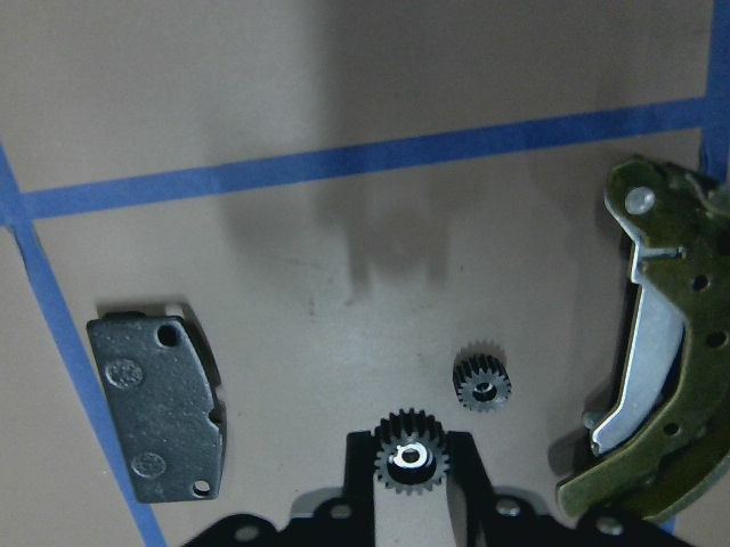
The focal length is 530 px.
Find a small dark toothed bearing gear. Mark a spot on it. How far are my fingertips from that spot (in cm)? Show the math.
Where the fingertips would meet: at (409, 465), depth ≈ 16.0 cm
Small dark toothed bearing gear: at (416, 430), depth ≈ 14.7 cm
Forward = object depth - fingertip depth = 14.7 - 16.0 = -1.3 cm
Right of the fingertips ≈ 0.1 cm
Down from the fingertips ≈ -1.4 cm
Straight-line distance = sqrt(forward^2 + right^2 + down^2) = sqrt((-1.3)^2 + 0.1^2 + (-1.4)^2) = 1.9 cm
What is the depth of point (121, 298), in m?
0.196
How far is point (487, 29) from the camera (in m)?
0.164
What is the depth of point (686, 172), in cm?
16.5
